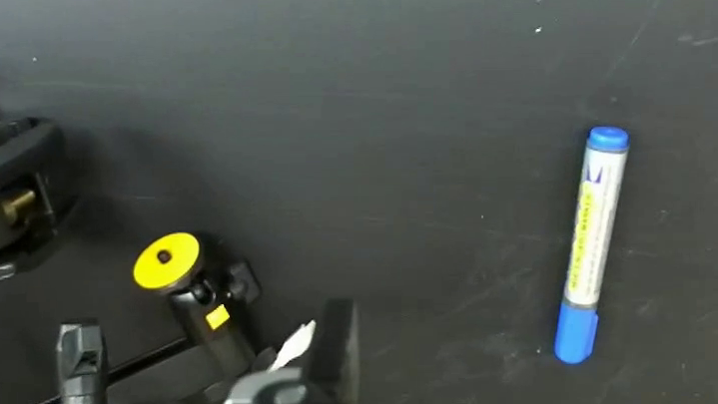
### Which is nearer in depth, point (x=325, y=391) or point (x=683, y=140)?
point (x=325, y=391)

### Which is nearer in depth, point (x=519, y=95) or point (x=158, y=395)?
point (x=519, y=95)

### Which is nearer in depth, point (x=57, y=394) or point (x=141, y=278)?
point (x=141, y=278)

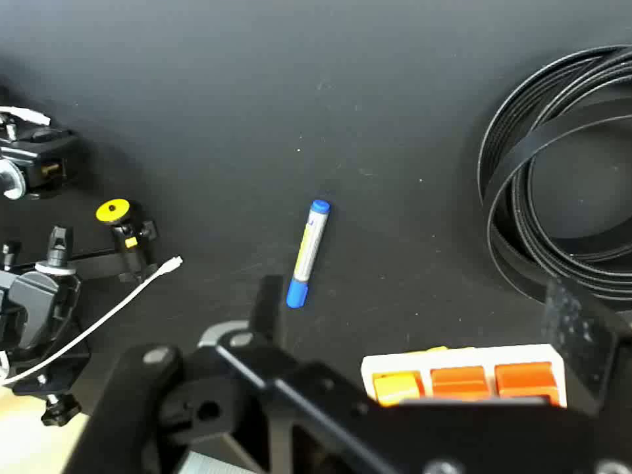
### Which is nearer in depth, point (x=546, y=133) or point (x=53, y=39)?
point (x=546, y=133)

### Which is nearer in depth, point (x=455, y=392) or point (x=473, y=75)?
point (x=473, y=75)

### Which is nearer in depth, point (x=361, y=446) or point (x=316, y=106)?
point (x=361, y=446)

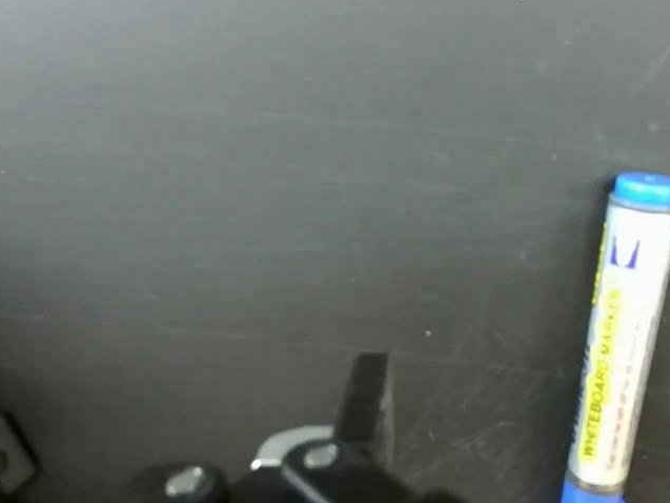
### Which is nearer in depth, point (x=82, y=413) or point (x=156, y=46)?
point (x=156, y=46)

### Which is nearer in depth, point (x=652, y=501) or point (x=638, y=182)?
point (x=638, y=182)

